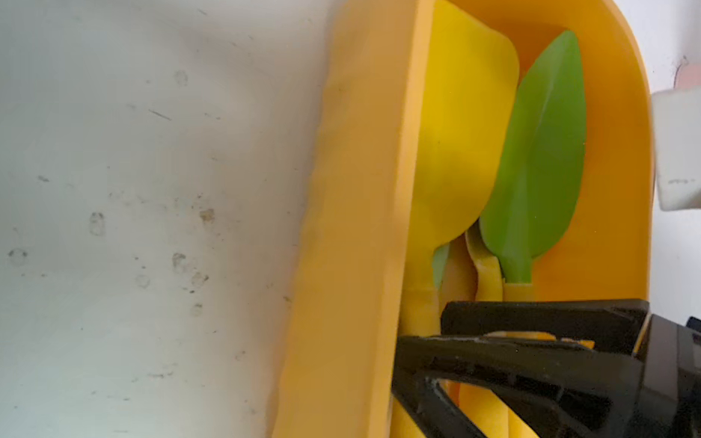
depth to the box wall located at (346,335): 5.5 in
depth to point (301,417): 6.1 in
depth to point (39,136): 5.8 in
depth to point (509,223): 8.8 in
